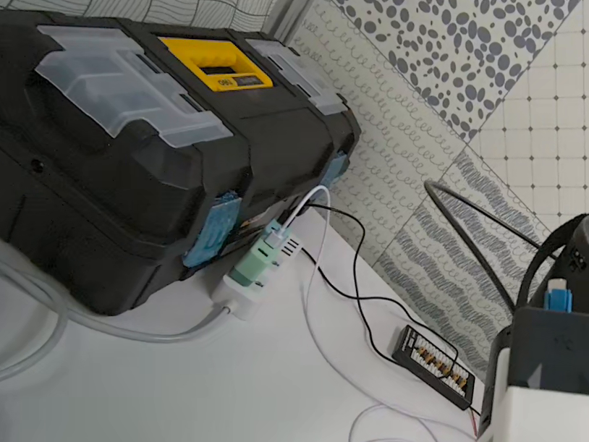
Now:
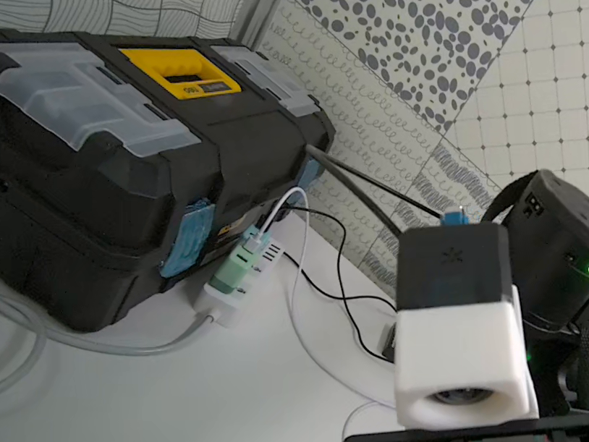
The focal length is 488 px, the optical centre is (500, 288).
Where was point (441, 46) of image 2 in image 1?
[471, 55]
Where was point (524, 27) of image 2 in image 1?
[556, 42]
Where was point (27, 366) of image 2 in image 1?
[48, 346]
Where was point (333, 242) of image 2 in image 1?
[351, 241]
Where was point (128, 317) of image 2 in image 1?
[147, 303]
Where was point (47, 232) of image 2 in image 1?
[77, 215]
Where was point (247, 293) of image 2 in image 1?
[264, 287]
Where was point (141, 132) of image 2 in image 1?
[176, 123]
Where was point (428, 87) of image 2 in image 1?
[455, 94]
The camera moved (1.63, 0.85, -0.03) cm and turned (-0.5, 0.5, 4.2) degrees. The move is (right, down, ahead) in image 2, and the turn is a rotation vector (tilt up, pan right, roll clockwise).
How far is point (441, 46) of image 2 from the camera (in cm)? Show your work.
In image 1: (471, 55)
Lens distortion: small, but non-square pixels can throw off triangulation
Depth by eye ≈ 74.7 cm
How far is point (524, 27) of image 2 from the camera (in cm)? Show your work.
In image 1: (556, 42)
Lens distortion: small, but non-square pixels can throw off triangulation
Depth by eye ≈ 71.0 cm
